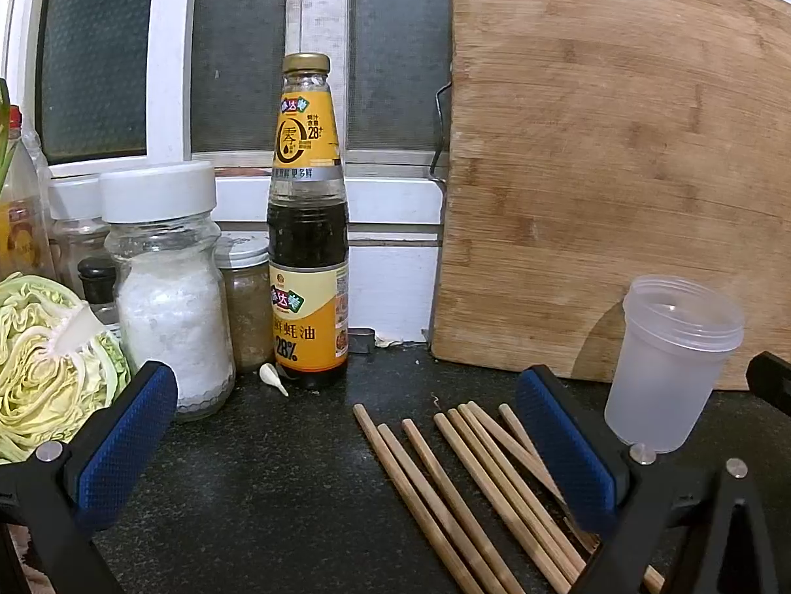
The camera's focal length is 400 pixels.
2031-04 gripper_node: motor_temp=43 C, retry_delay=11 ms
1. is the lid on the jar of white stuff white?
Yes, it's white.
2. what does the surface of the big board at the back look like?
It has a light brown wood grain with some darker streaks and marks.
3. Distance of the garlic clove located at <274, 379> from the lens? In metres, please.
Approx. 0.30 m
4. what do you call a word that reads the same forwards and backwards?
It's called a palindrome.
5. I need the width of the dark sauce bottle located at <308, 231>. In metres, please.
Approx. 0.06 m
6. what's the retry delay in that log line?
11 ms
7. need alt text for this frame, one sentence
A gripper's view of a dark kitchen counter with wooden sticks, jars, a sauce bottle, a cut cabbage and a cutting board.
